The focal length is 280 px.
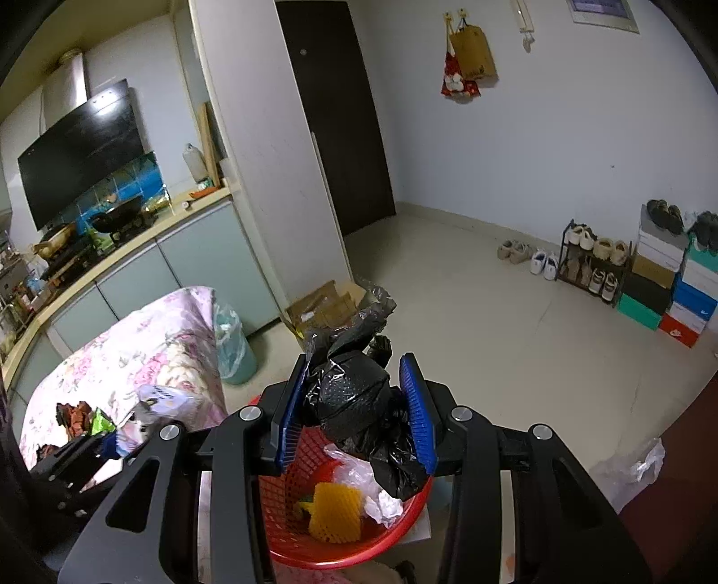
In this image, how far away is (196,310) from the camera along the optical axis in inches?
19.37

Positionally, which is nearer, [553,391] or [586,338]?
[553,391]

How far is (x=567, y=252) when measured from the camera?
3.712 ft

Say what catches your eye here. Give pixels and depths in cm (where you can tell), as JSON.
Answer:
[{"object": "crumpled black plastic bag", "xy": [354, 395], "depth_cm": 10.1}, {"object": "yellow foam net", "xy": [336, 512]}, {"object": "shoe rack", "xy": [595, 262]}, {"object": "clear bag", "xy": [628, 467]}, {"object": "lined bin", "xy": [231, 346], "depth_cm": 106.4}]

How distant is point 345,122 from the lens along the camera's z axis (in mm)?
1808

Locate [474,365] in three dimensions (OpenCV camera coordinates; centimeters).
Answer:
(46.3, 27.4, 99.4)

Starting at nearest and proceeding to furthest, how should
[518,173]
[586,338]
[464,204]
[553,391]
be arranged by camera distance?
[553,391] < [586,338] < [518,173] < [464,204]

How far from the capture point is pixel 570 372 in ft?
2.666

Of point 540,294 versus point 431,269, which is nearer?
point 540,294

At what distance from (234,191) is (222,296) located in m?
0.503

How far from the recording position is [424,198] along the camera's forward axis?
209.7cm

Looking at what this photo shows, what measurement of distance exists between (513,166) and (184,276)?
6.094 feet

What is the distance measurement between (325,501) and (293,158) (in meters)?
0.989

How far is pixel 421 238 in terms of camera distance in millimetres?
1904

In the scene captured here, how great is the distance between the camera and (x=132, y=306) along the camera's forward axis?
93.7 cm

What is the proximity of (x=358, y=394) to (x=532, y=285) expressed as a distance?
147.9 centimetres

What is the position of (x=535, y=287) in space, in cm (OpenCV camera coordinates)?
(93.9, -4.1, 122.9)

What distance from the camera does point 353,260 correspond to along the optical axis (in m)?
1.851
